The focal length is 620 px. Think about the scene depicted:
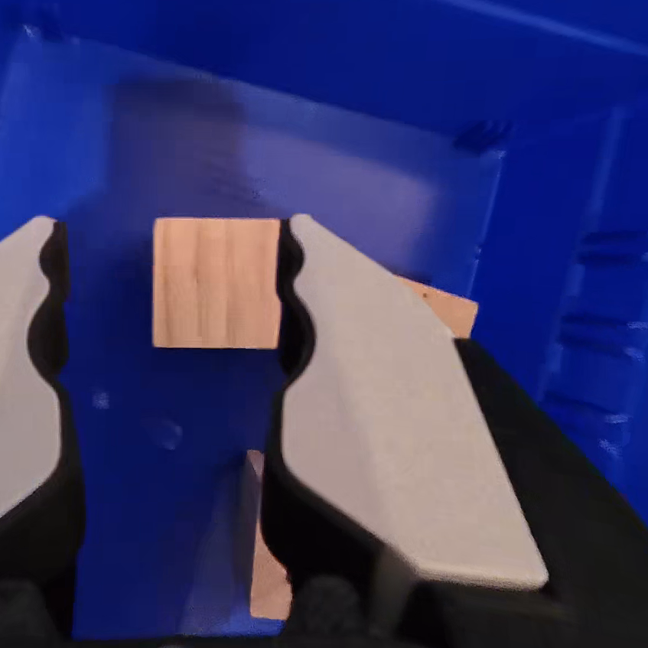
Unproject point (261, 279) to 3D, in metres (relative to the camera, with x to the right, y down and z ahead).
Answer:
(-0.021, -0.014, 0.184)

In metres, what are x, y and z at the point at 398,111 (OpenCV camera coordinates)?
(0.024, -0.077, 0.222)

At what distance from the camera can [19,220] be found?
20.1 cm

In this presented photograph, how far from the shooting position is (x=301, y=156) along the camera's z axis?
0.22 metres

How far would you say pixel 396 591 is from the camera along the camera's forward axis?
0.231ft

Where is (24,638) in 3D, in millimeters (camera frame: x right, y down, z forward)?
(-28, 29, 55)

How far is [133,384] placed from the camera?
215 millimetres

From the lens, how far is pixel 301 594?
65 mm

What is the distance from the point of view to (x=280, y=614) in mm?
192

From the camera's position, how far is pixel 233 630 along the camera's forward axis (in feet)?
0.76

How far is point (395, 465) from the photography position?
80 millimetres

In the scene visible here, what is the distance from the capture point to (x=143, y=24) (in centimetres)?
18.6
